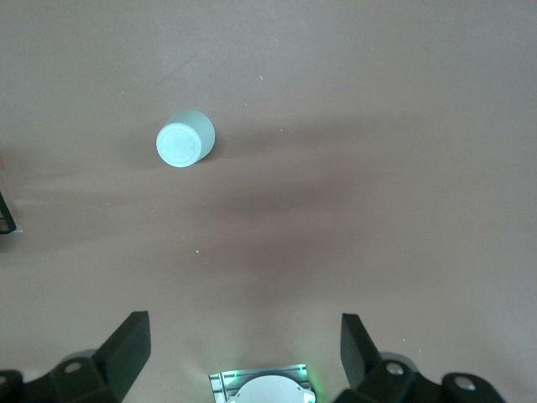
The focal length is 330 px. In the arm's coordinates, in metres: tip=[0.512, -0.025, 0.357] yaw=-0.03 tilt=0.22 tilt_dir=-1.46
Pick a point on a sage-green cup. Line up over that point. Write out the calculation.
Sage-green cup: at (185, 139)
Where the gripper would land: (253, 164)
Error right in the image ≈ -0.082 m
Error up in the image ≈ 0.053 m
Image right, in the arm's axes = (cos(yaw), sin(yaw)) = (cos(-0.03), sin(-0.03)) = (1.000, -0.030)
Image up, in the arm's axes = (-sin(yaw), cos(yaw)) = (0.030, 1.000)
Move = error right × image right + error up × image up = -0.082 × (1.000, -0.030) + 0.053 × (0.030, 1.000) = (-0.080, 0.055) m
Goal = tip + move = (0.512, -0.025) + (-0.080, 0.055) = (0.432, 0.030) m
Length of the move = √((-0.080)² + 0.055²) = 0.097 m
Already lined up (within 0.02 m)? 0.097 ≥ 0.02, so no
